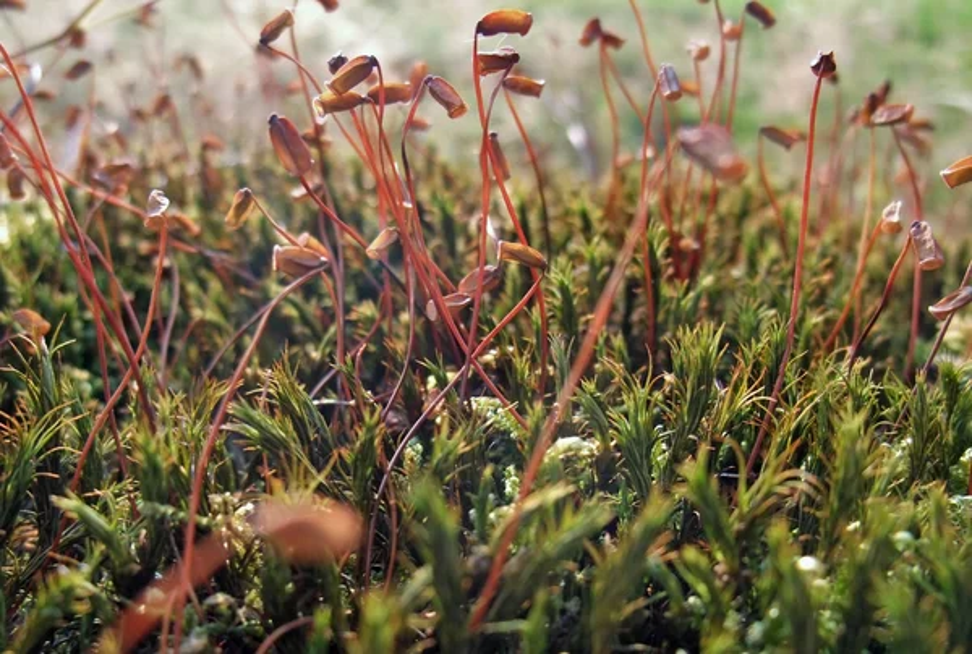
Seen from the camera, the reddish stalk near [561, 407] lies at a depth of 3 inches.
